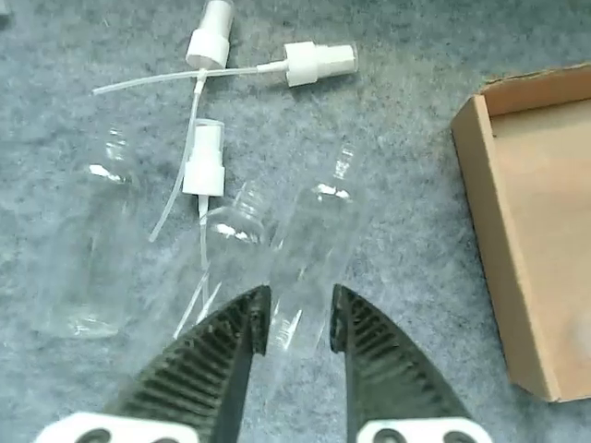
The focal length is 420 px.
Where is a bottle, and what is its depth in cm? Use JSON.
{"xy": [315, 231], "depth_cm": 24.3}
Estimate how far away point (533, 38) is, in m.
0.253
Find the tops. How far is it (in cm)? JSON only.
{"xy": [208, 148], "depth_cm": 23.1}
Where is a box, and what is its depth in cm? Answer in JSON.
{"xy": [484, 202], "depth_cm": 21.7}
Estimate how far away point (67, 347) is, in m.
0.238
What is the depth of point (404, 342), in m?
0.106
